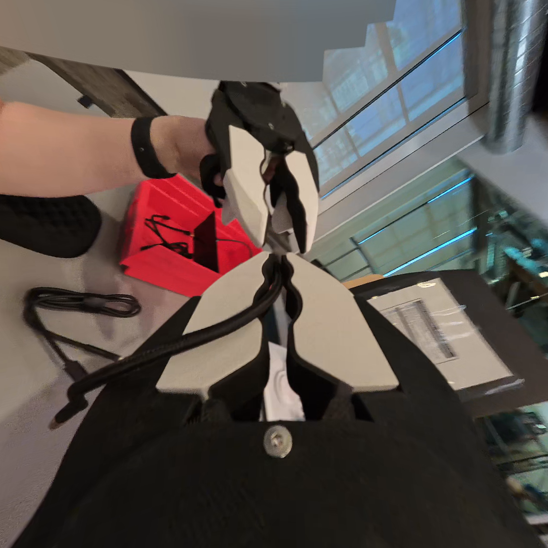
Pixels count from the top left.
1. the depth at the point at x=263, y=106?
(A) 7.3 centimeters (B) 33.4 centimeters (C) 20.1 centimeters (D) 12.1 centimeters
C
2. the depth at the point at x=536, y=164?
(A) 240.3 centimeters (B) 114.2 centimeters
A
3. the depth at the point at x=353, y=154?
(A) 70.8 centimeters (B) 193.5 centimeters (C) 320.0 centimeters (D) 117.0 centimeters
C
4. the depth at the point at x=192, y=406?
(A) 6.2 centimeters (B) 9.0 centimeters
A
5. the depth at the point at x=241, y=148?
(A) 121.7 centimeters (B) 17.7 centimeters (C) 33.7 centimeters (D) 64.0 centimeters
B
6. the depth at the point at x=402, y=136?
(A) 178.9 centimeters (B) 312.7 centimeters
B
